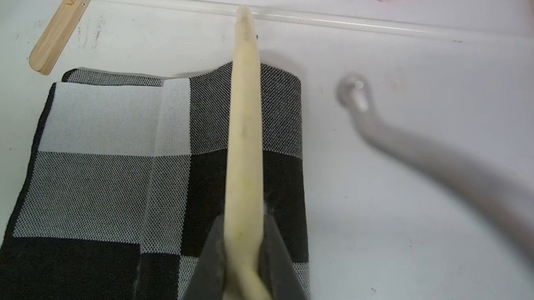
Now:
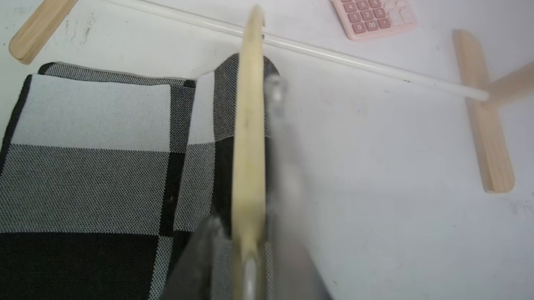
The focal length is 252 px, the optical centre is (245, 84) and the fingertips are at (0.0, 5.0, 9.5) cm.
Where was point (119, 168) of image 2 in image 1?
[134, 174]
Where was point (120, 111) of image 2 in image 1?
[135, 115]
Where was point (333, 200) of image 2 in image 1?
[372, 196]
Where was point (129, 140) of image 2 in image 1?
[143, 145]
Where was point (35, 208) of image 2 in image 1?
[59, 214]
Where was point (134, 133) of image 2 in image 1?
[148, 137]
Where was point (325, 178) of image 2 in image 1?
[357, 169]
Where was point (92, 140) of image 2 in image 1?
[110, 146]
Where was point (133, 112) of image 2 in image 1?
[147, 115]
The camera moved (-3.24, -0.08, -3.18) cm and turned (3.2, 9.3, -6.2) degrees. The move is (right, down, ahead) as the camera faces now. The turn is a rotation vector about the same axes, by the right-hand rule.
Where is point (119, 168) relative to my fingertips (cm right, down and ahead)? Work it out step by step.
In image 1: (134, 174)
Lens distortion: small
Corrected for the turn = (134, 174) rotated by (-3.2, -9.3, 6.2) degrees = (66, 183)
Parallax in x = 66 - 119 = -53 px
Pixels from centre = 66 - 245 = -179 px
Depth = (focal length * move right - pixels from centre * move ahead) / parallax = (252 * (-3.24) - (-179) * (-3.18)) / (-53) = (-816.48 - 569.22) / (-53) = -1385.7 / (-53) = 26.1 cm
Right of the camera: about -13.1 cm
Down from the camera: about 8.1 cm
From the fingertips = (right, down, depth) - fingertips = (-13.1, 8.1, 26.1) - (0.0, 5.0, 9.5) = (-13.1, 3.1, 16.6) cm
Between the fingers? no
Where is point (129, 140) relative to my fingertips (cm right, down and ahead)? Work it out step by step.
In image 1: (143, 145)
Lens distortion: small
Corrected for the turn = (143, 145) rotated by (-3.2, -9.3, 6.2) degrees = (82, 151)
Parallax in x = 82 - 129 = -47 px
Pixels from centre = 82 - 245 = -163 px
Depth = (focal length * move right - pixels from centre * move ahead) / parallax = (252 * (-3.24) - (-163) * (-3.18)) / (-47) = (-816.48 - 518.34) / (-47) = -1334.82 / (-47) = 28.4 cm
Right of the camera: about -13.1 cm
Down from the camera: about 5.9 cm
From the fingertips = (right, down, depth) - fingertips = (-13.1, 5.9, 28.4) - (0.0, 5.0, 9.5) = (-13.1, 0.9, 18.9) cm
Between the fingers? no
